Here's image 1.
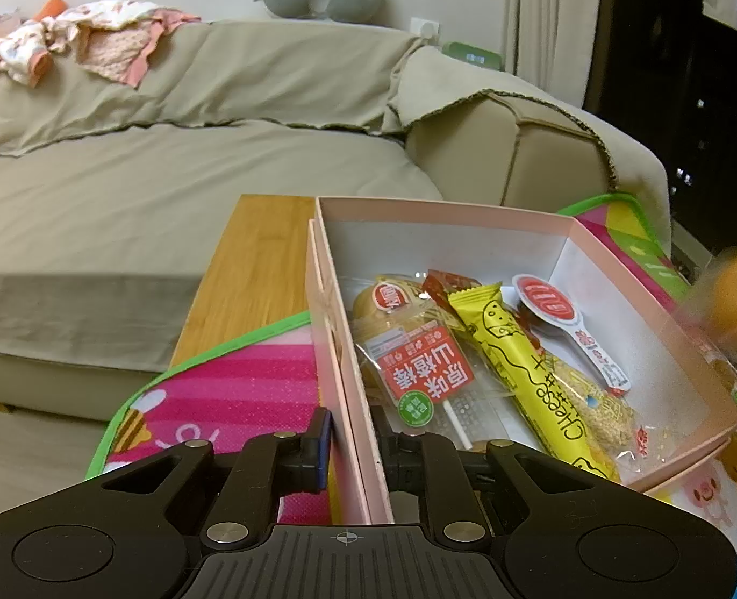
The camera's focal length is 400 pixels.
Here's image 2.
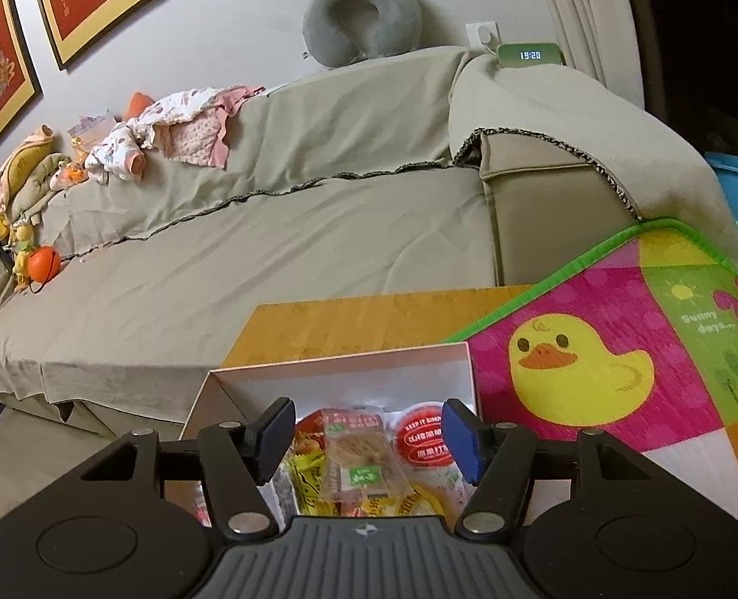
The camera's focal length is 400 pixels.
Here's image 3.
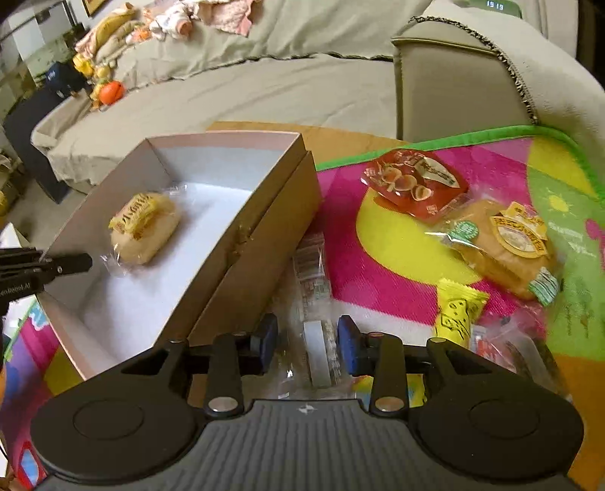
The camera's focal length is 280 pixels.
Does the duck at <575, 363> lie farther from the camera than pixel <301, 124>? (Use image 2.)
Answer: No.
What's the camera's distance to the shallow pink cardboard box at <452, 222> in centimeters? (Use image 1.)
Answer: 25.6 cm.
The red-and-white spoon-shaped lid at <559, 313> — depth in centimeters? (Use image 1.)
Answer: 23.8 cm.
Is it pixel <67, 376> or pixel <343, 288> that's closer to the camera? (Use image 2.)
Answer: Pixel <343, 288>.
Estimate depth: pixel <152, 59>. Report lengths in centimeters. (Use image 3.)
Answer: 102.7 cm.
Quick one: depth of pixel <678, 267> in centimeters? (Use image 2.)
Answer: 32.4 cm.
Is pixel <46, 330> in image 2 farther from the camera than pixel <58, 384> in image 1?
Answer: Yes.
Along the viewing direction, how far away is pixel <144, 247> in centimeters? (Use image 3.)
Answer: 21.6 cm.
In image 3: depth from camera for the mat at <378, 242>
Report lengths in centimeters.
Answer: 20.2 cm.
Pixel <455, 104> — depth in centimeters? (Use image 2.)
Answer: 68.3 cm.
